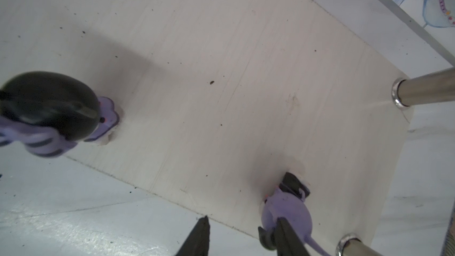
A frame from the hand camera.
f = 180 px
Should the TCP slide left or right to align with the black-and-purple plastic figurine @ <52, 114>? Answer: Easy: left.
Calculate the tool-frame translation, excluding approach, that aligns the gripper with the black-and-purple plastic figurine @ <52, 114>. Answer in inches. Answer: Shift 3.2 in left and 2.2 in up.
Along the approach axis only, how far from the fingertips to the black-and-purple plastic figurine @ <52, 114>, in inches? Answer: Around 0.5 in forward.
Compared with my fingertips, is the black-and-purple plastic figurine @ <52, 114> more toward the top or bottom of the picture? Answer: The black-and-purple plastic figurine @ <52, 114> is closer to the top edge than the fingertips.
